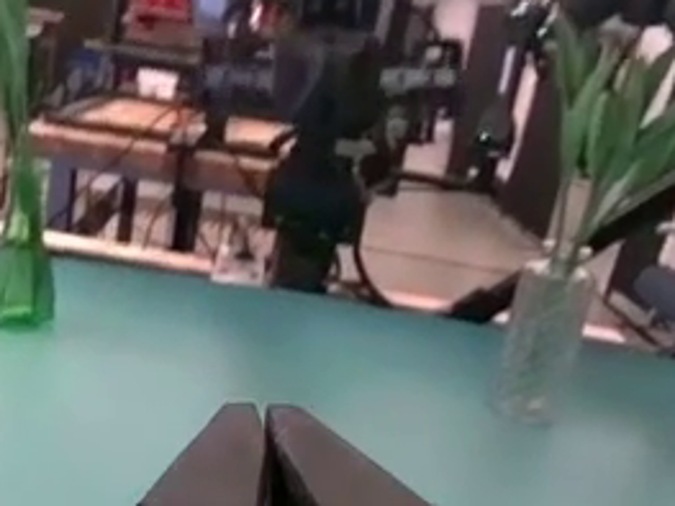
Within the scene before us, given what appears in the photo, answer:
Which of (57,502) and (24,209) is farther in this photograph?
(24,209)

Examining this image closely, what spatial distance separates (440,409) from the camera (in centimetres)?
63.4

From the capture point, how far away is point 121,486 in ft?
1.427

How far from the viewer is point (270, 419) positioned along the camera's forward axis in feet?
0.321

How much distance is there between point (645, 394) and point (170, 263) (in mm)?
452

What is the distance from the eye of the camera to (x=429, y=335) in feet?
2.597

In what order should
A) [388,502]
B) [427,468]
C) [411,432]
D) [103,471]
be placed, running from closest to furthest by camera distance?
1. [388,502]
2. [103,471]
3. [427,468]
4. [411,432]

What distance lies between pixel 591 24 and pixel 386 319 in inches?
13.00

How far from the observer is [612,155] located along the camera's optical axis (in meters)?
0.606

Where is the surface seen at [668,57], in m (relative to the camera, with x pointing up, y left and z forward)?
(0.121, -0.202, 0.570)

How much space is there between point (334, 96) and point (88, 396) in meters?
0.259

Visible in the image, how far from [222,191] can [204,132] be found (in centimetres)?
19.2

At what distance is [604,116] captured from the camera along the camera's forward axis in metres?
0.595

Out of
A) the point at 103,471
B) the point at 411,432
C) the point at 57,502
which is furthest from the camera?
the point at 411,432

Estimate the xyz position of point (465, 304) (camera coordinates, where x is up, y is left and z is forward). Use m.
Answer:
(-0.048, -0.113, 0.792)

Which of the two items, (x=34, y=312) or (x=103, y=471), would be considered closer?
(x=103, y=471)

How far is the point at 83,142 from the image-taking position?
5.668 feet

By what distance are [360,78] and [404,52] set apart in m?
0.094

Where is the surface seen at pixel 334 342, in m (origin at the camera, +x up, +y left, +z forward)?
(-0.077, 0.005, 0.720)

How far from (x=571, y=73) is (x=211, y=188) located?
1.245 meters

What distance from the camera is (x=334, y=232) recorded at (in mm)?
760

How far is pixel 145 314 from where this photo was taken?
0.694 metres

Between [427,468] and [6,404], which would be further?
[427,468]
